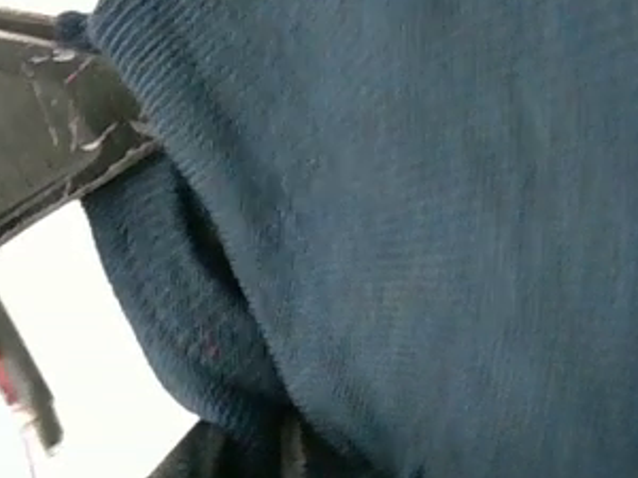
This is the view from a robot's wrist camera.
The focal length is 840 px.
How far away from the viewer does the point at (96,228) sit? I need it in cm.

Its depth is about 13.8 centimeters.

Is the point at (405,432) nearer the camera than the point at (517,168) is? (Y/N)

N.

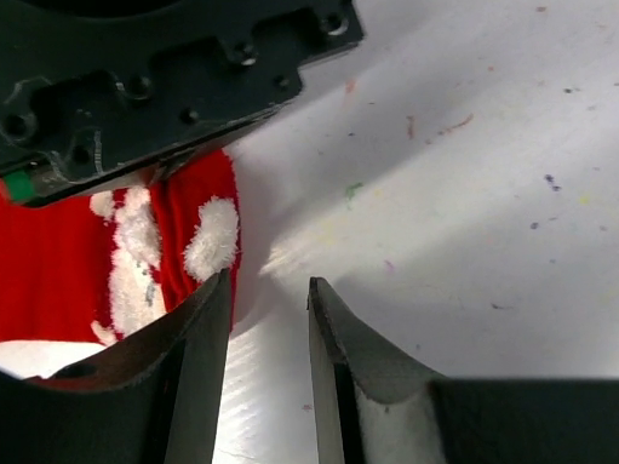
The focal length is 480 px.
How far away from the viewer does the point at (332,279) sit? I need it in cm.

Its depth is about 17.3 centimeters.

Is the point at (125,45) nearer the camera than the point at (76,285) is? (Y/N)

Y.

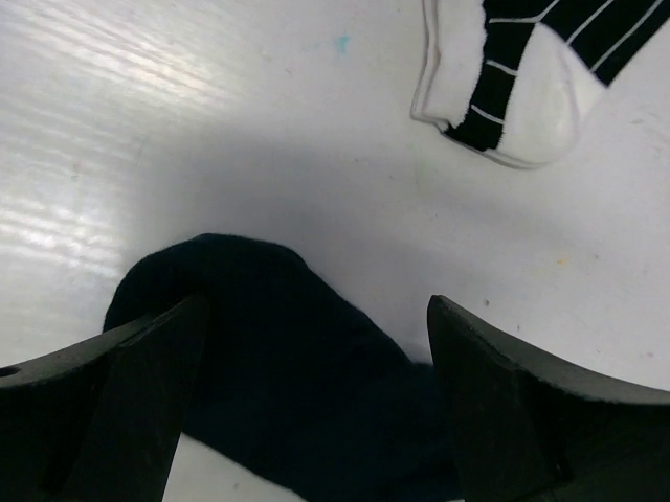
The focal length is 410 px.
How far away from the viewer does the point at (44,358) sit? I need it in cm.

Its depth is about 8.6 centimeters.

Is the point at (533,436) nearer the camera than the point at (255,161) is? (Y/N)

Y.

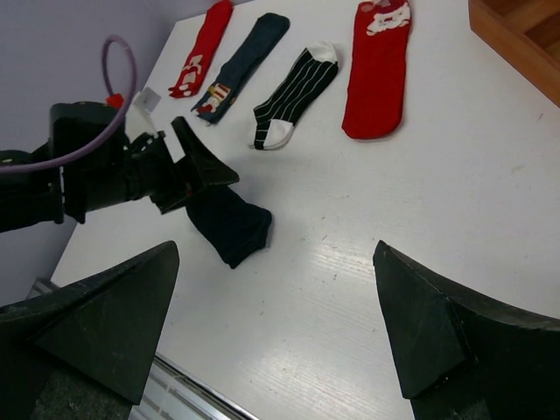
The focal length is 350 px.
How far away from the viewer does the point at (534,201) sit? I need it in cm.

Its depth is about 33.0 centimeters.

Is the point at (232,209) nearer the camera than the point at (295,398) is? (Y/N)

N.

